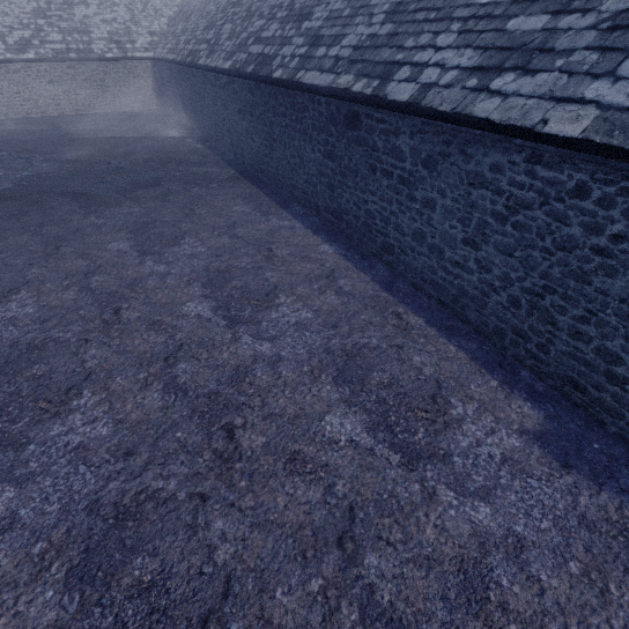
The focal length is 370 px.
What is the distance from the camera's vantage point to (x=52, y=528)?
3.31m

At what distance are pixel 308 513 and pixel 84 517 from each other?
2134 mm

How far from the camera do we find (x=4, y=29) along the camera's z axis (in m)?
20.7

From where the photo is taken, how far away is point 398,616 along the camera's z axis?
2900 mm

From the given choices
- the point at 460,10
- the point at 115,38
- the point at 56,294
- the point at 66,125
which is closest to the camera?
the point at 460,10

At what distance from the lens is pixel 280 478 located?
3.80m

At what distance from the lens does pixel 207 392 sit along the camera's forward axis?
15.5 ft

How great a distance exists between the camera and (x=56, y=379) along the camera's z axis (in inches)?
190

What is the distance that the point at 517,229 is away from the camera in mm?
4793

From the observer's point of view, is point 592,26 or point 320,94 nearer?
point 592,26

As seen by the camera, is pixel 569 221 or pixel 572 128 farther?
pixel 569 221

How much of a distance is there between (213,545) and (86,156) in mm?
16172

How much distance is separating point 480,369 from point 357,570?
3.15m

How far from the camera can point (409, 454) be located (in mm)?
4074

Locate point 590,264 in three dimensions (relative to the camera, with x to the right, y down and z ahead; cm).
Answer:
(297, -54, 415)

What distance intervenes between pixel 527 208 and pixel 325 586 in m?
4.59

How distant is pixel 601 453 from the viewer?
164 inches

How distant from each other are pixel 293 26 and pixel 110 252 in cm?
769

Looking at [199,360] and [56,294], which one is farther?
[56,294]

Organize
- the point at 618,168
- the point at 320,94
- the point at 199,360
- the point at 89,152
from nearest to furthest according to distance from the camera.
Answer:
the point at 618,168 → the point at 199,360 → the point at 320,94 → the point at 89,152

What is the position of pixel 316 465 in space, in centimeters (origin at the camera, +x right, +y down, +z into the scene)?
(1, 162, 393)

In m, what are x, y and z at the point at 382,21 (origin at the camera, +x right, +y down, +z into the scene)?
(1.25, -5.50, 7.13)

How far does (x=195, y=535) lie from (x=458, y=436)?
2.97m
